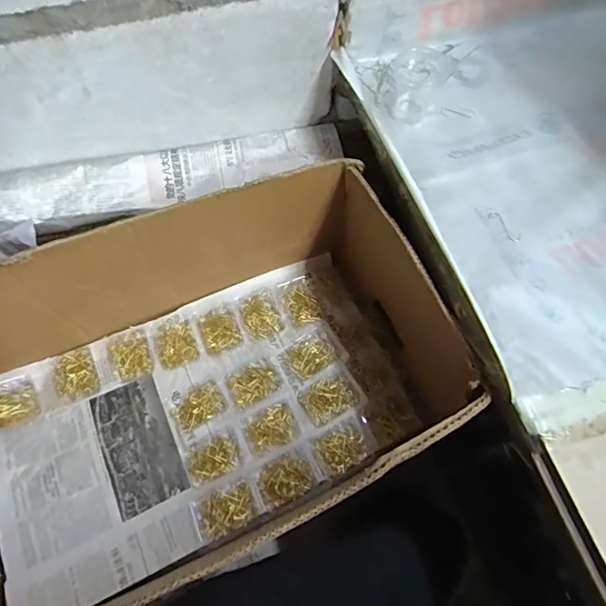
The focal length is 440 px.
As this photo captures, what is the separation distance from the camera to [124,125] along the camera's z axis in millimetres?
562

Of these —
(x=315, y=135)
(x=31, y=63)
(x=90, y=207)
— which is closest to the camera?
(x=31, y=63)

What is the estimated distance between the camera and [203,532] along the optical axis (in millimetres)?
558

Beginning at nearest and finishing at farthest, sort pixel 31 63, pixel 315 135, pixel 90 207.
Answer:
pixel 31 63
pixel 90 207
pixel 315 135

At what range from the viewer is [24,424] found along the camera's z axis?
1.947 ft

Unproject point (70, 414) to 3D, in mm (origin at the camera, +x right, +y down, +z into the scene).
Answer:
(-322, 154, 610)

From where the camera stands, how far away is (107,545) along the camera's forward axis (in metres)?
0.54

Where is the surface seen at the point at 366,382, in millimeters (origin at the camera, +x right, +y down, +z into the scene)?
(92, 116, 641)

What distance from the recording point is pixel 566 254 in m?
0.46

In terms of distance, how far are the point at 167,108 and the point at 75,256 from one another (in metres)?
0.22

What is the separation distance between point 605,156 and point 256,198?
413 millimetres

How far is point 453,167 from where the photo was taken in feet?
1.66

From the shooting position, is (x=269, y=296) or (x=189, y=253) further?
(x=269, y=296)

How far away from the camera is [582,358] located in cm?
41.3

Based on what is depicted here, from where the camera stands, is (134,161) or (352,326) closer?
(134,161)

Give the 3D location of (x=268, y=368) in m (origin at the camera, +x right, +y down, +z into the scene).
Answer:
(-0.050, 0.096, 0.648)

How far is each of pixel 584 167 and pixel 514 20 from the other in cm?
24.2

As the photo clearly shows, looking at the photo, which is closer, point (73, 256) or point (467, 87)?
point (73, 256)

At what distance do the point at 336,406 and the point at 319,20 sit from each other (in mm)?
490

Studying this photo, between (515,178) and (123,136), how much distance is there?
0.49m

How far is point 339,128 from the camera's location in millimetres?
659

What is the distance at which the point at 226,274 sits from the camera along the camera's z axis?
67.1 cm

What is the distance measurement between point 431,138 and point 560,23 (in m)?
0.26
